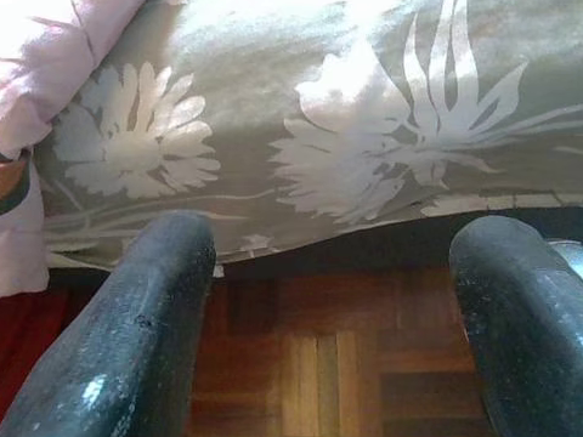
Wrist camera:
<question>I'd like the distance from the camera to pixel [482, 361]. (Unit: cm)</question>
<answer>Close to 8.9 cm.</answer>
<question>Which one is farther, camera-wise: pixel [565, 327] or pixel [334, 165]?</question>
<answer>Probably pixel [334, 165].</answer>
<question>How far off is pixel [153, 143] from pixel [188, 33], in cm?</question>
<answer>About 6.6 cm.</answer>
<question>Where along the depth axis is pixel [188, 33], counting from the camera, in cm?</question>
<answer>Pixel [188, 33] sits about 26.1 cm away.</answer>
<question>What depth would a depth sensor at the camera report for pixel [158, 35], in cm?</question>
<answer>About 26.4 cm.</answer>
